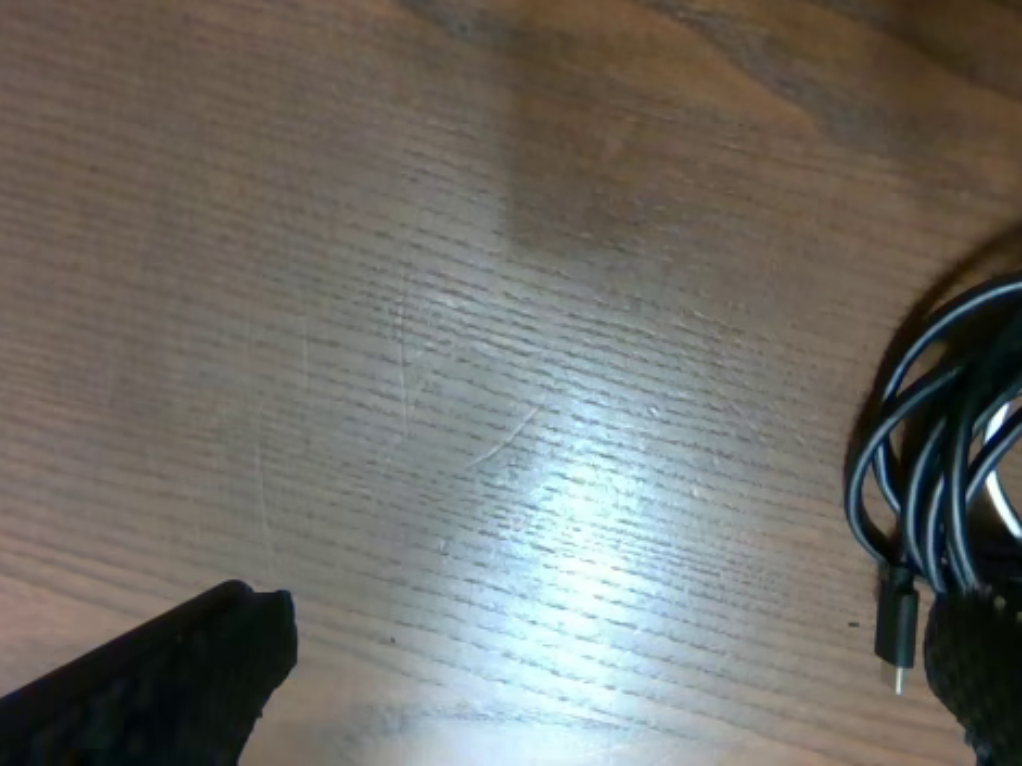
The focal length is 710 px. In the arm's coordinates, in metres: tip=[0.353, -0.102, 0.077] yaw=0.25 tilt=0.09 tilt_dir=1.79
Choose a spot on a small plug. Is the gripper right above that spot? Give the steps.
Small plug: pixel (897, 623)
Spot straight below the gripper: (611, 388)
Offset right in the picture ~ 0.078 m
Offset up in the picture ~ -0.064 m
Picture right, in the arm's axes = (cos(yaw), sin(yaw)) = (cos(0.25), sin(0.25)) = (0.969, 0.247)
Picture up, in the arm's axes = (-sin(yaw), cos(yaw)) = (-0.247, 0.969)
Move = offset right * picture right + offset up * picture up = 0.078 * (0.969, 0.247) + (-0.064) * (-0.247, 0.969) = (0.091, -0.043) m
Target = tip + move = (0.353, -0.102) + (0.091, -0.043) = (0.444, -0.145) m
Distance to move = sqrt(0.091**2 + (-0.043)**2) = 0.101 m
Lined up (within 0.02 m)? 0.101 >= 0.02, so no
